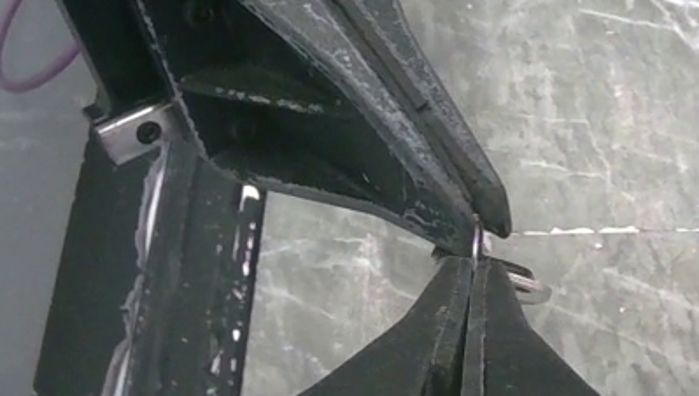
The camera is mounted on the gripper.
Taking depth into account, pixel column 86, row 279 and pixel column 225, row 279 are 8.3 centimeters apart.
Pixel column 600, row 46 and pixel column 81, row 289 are 33.5 centimeters apart.
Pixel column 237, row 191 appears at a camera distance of 47.4 centimeters.
